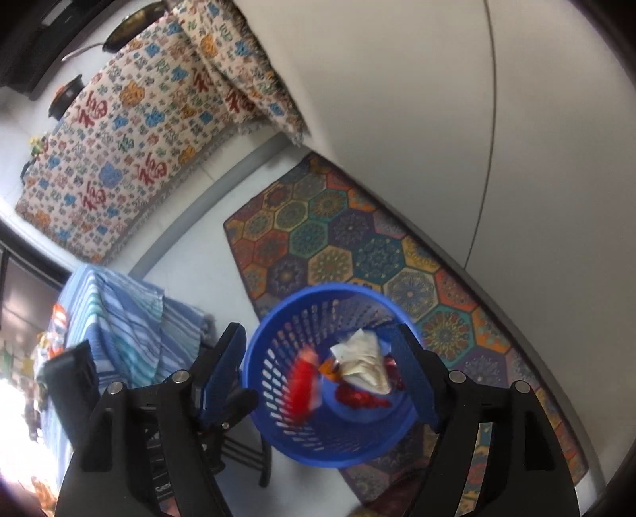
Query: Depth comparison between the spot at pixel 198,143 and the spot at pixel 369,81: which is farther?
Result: the spot at pixel 198,143
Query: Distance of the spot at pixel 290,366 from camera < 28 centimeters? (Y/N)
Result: N
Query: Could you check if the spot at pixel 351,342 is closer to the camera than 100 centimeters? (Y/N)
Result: Y
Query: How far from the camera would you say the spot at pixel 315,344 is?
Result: approximately 48.1 centimeters
